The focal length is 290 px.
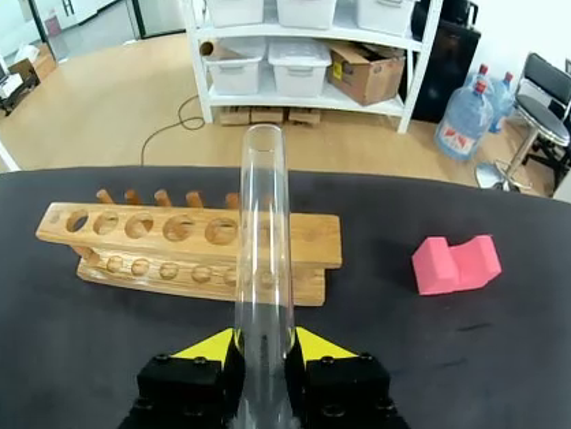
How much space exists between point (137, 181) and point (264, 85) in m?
1.35

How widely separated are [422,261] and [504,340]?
134mm

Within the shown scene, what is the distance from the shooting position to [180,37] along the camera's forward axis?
2.57 metres

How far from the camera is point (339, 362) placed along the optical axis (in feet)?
0.26

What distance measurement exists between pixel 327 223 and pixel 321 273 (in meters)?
0.07

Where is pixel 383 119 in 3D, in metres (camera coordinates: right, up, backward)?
(0.604, 0.588, -1.648)

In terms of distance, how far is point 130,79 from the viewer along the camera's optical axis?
203.5 centimetres

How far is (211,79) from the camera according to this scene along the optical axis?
149.2 centimetres

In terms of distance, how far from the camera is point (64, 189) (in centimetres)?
30.5

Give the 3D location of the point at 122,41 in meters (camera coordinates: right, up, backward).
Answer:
(-1.980, 2.178, -2.683)

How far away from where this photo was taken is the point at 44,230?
0.18 m

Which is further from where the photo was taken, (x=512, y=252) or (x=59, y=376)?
(x=512, y=252)

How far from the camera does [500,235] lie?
0.934 feet

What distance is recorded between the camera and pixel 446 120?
4.644 ft

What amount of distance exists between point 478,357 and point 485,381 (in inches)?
1.07

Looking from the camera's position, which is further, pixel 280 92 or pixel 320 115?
pixel 320 115

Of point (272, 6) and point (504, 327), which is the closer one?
point (504, 327)
